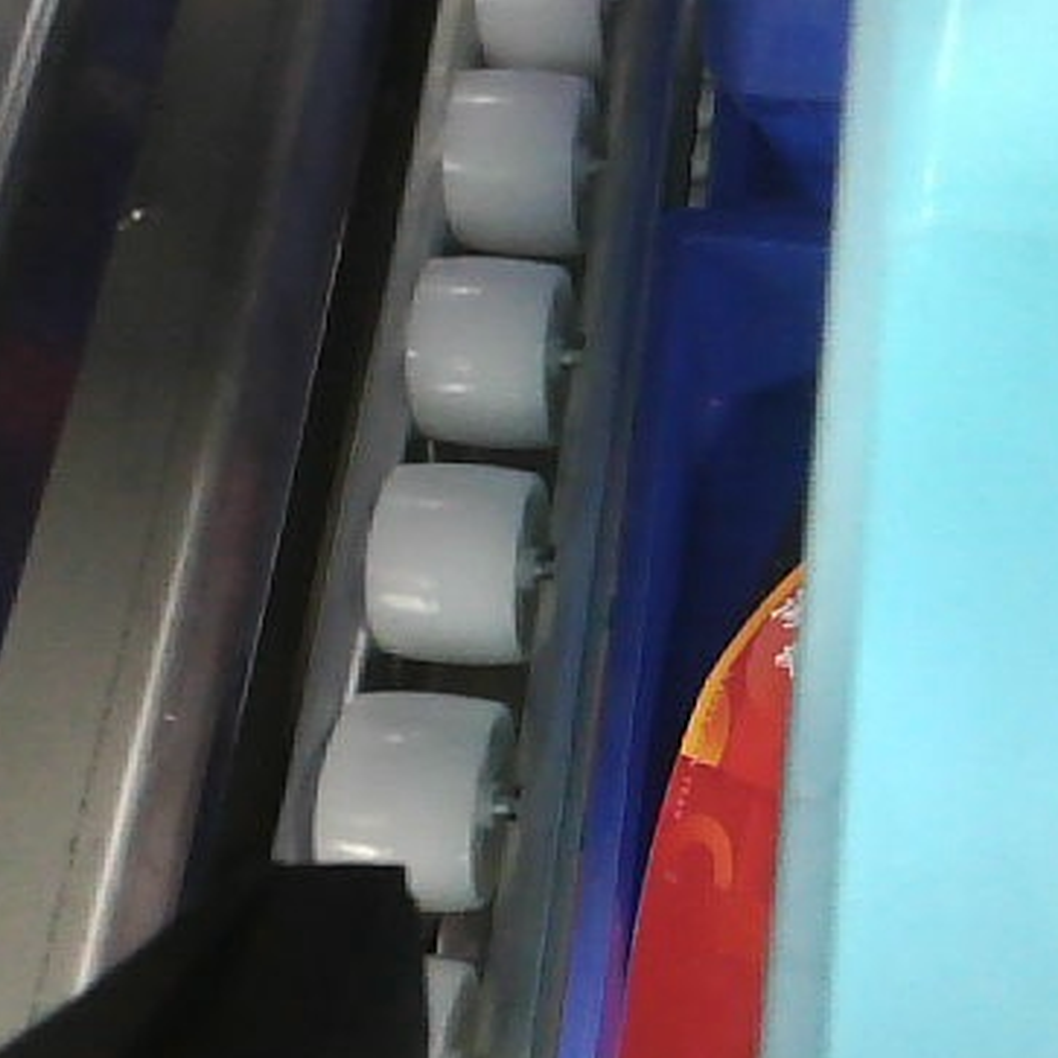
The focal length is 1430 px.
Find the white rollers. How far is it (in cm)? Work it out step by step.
Position in the image: (464, 561)
Opposite edges: (456, 464), (456, 663)
Apparent size = 663 − 464 = 199 px
Actual size ≈ 3.3 cm
Distance = focal length × actual size / apparent size = 1430 × 3.3 / 199 = 23.7 cm
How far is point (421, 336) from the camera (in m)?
0.245
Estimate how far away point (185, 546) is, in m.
0.264
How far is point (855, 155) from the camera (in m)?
0.137
